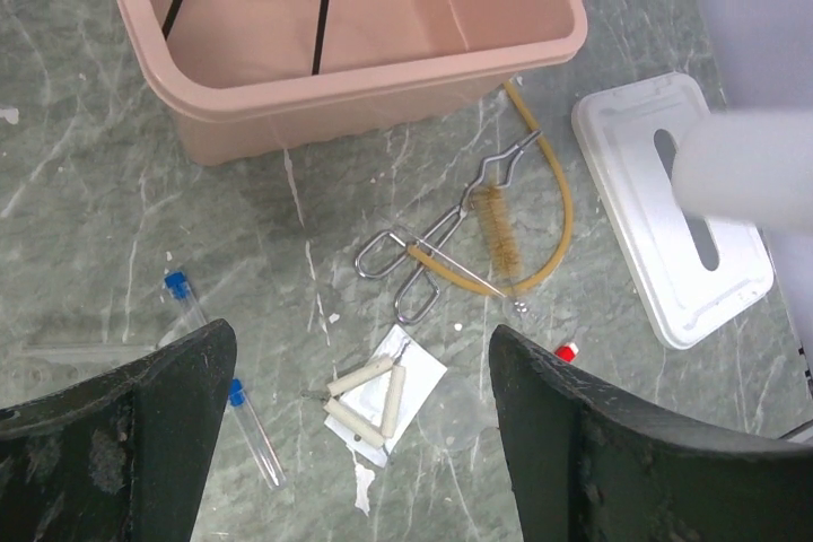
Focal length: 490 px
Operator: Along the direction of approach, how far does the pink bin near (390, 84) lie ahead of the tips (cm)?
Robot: 16.6 cm
